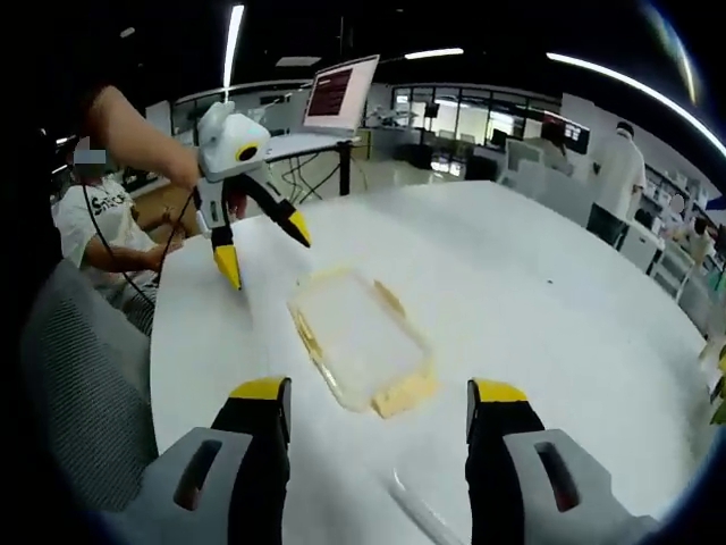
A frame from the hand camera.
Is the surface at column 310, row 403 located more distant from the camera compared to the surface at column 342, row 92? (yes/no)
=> No.
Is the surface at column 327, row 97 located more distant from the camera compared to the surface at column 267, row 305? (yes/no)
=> Yes.
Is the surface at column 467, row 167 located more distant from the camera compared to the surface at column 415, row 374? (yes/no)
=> Yes.
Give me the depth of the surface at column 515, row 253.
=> 41.9 centimetres.
